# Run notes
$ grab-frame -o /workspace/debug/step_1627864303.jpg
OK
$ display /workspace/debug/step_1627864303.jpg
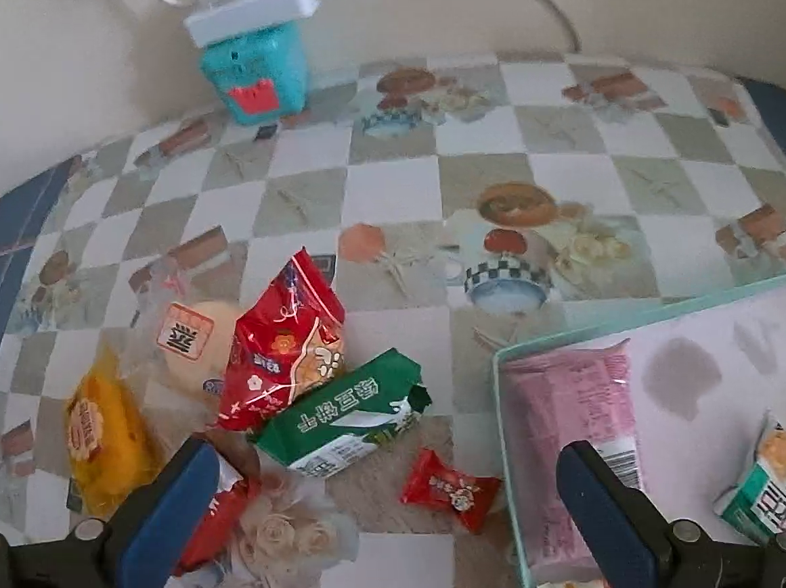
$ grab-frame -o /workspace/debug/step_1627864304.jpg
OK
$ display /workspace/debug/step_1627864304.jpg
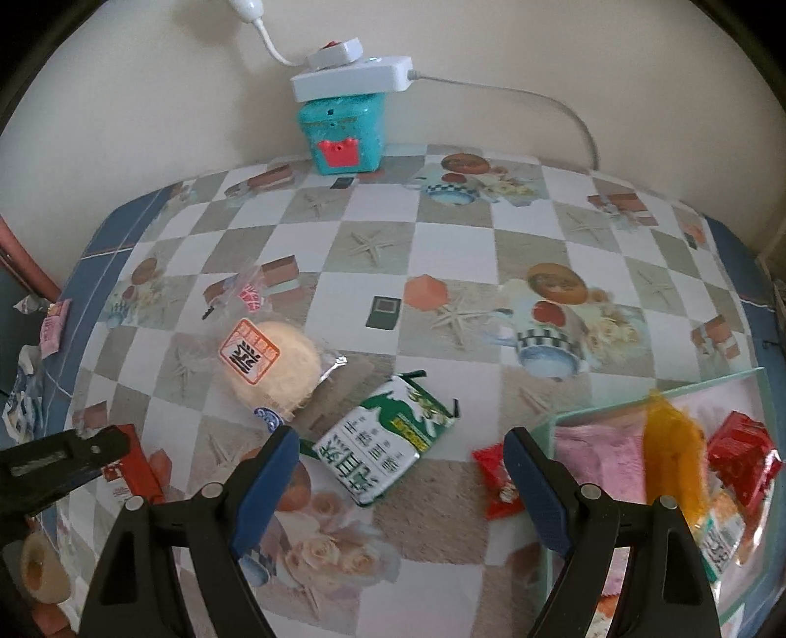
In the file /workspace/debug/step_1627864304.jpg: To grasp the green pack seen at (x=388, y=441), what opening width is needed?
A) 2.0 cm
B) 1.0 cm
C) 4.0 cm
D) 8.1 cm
C
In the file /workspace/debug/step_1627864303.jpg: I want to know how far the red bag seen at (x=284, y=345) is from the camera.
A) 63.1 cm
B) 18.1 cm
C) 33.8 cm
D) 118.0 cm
B
